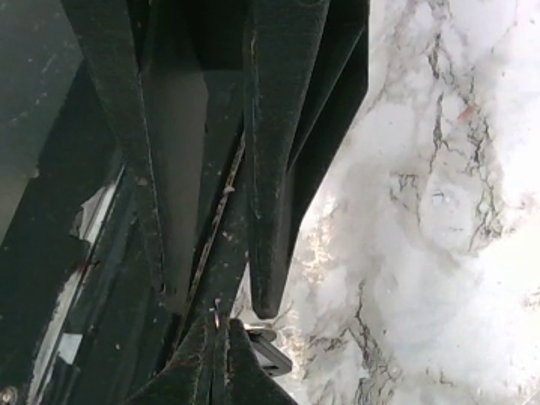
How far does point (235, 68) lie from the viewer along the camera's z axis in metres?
0.19

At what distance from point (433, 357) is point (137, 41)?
20.0cm

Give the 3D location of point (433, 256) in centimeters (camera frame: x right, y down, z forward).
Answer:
(7.9, 2.6, 28.7)

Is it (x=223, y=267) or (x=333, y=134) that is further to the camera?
(x=223, y=267)

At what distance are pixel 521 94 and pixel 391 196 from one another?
0.09 meters

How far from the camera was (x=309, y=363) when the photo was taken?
277 millimetres

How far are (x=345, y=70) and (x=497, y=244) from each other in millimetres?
149

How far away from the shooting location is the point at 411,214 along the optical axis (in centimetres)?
29.9

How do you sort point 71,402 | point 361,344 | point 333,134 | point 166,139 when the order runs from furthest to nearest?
point 71,402, point 361,344, point 333,134, point 166,139

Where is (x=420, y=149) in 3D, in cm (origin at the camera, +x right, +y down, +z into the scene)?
(7.8, -2.7, 31.3)

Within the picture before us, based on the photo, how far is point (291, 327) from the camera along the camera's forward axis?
287mm

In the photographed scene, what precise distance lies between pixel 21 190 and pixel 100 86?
0.844 feet

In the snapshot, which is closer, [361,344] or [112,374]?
[361,344]

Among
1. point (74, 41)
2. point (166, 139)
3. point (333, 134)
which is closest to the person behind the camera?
point (166, 139)

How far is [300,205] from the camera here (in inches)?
6.50

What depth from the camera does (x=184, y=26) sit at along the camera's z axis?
16.2 cm

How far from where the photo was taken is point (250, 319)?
0.29 meters

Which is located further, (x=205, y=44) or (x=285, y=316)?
(x=285, y=316)

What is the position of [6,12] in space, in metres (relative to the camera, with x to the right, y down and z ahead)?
(-0.194, -0.139, 0.438)

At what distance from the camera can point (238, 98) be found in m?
0.36

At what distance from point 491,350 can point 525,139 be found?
4.29 inches

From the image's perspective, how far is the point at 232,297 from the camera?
0.30m
